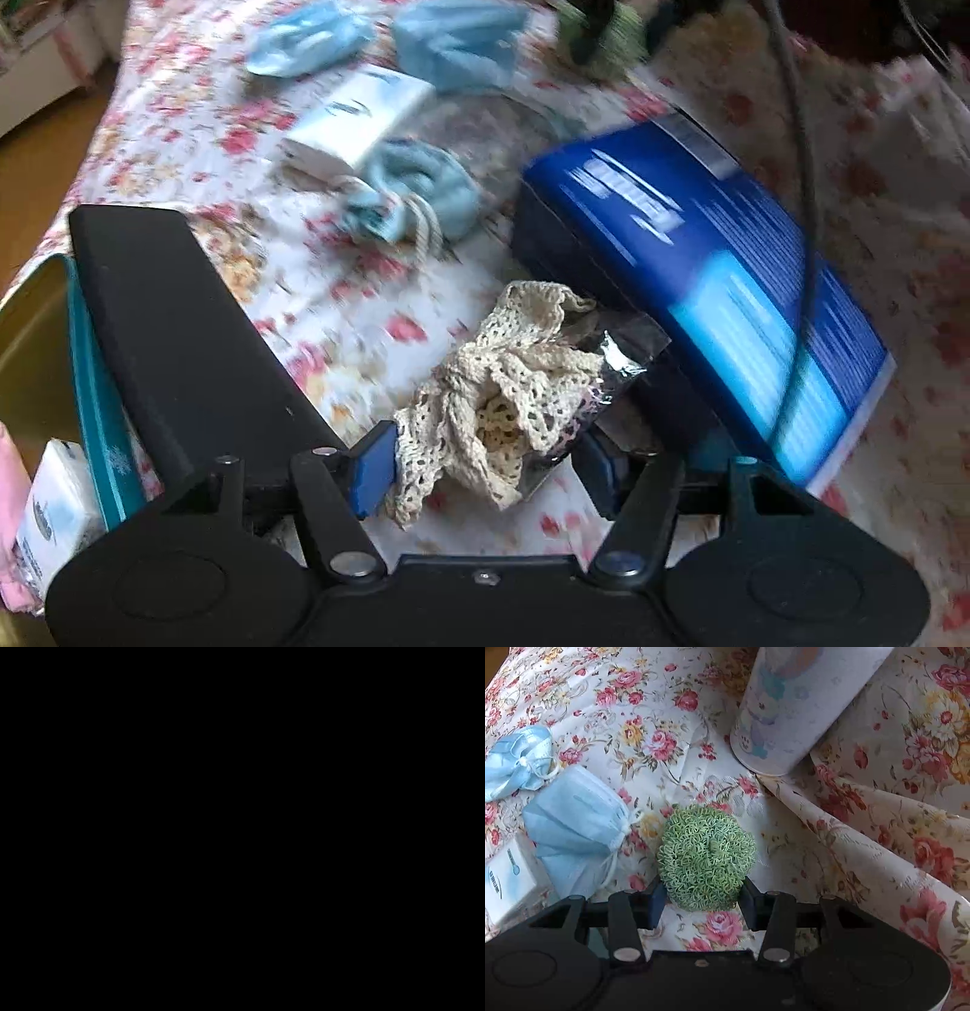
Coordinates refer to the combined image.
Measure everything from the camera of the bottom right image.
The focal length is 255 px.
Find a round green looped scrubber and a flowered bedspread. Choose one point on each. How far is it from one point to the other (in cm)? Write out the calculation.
Round green looped scrubber: pixel (707, 861), depth ≈ 11.9 cm
Flowered bedspread: pixel (636, 697), depth ≈ 22.8 cm
Offset across the image ≈ 15.8 cm
Depth offset = 22.8 − 11.9 = 10.9 cm
Straight-line distance = √(offset across the image² + depth offset²) = √(15.8² + 10.9²) = 19.2 cm
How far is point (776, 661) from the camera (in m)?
0.108
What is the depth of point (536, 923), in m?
0.065
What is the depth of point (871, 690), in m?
0.109
